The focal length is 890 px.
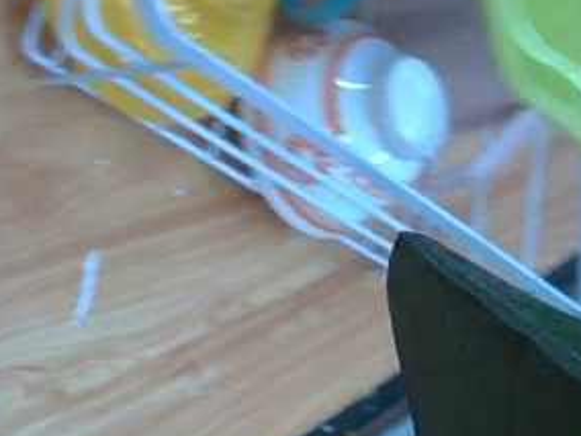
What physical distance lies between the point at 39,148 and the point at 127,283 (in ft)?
0.240

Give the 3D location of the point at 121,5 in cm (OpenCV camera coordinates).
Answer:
(-6.5, -8.1, 32.7)

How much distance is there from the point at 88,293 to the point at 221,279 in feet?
0.263

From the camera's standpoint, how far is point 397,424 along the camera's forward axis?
21.05 inches

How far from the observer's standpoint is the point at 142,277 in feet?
1.305

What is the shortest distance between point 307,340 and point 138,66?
215 millimetres

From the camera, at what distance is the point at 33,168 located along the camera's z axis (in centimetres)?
35.8

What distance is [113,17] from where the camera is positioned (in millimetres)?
327

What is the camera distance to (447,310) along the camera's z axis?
12.7cm

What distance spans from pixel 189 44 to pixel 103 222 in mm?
134

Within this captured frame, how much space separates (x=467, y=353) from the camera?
12.0 cm

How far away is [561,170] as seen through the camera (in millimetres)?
727

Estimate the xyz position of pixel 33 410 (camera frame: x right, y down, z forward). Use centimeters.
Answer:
(-10.3, 7.7, 34.9)

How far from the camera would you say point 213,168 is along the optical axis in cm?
44.0

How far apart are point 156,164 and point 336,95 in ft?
0.291

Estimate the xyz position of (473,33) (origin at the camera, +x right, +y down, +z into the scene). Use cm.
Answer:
(8.9, -9.2, 45.4)

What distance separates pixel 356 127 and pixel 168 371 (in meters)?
0.139

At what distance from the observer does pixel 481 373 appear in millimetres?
116
